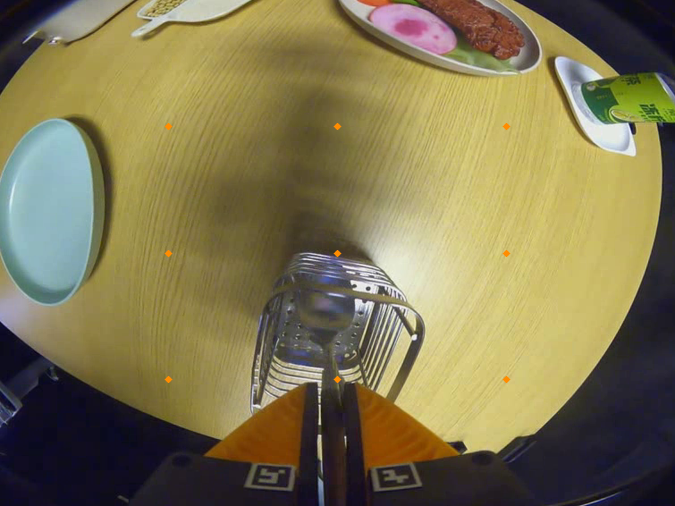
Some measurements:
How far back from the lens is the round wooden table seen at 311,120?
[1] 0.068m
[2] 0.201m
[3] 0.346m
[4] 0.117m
2
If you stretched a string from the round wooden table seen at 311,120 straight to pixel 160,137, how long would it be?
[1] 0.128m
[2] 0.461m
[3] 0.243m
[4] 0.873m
1
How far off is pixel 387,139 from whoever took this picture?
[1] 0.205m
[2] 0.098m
1
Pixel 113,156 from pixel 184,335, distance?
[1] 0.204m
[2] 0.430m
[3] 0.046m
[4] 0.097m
1
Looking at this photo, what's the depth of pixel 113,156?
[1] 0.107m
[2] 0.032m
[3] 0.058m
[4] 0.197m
4
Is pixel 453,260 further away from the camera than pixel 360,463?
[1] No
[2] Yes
2
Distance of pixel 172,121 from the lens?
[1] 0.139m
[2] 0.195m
2
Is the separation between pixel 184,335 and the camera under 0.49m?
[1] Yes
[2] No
1
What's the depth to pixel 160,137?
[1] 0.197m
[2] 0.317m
1
